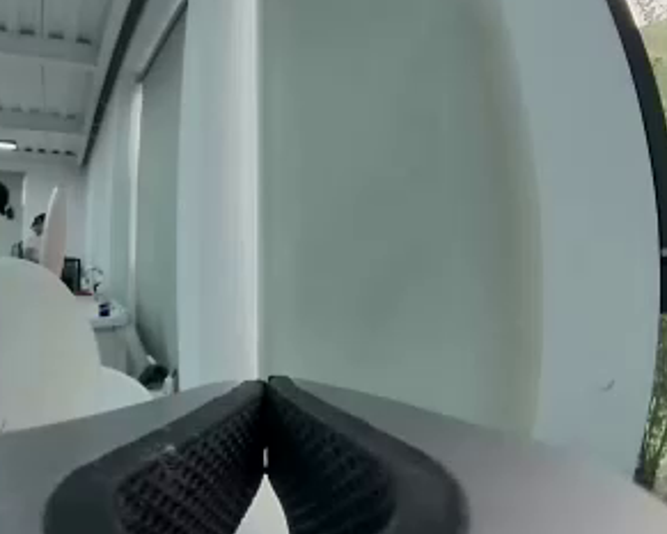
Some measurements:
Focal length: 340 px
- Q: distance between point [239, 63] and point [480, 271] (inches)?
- approx. 36.3 in
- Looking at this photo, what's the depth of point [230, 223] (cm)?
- approx. 95.4 cm
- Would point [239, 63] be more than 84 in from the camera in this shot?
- no
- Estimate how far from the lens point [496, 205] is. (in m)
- approx. 0.493 m
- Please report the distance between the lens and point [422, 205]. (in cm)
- approx. 58.9 cm
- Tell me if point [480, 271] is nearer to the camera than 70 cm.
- yes
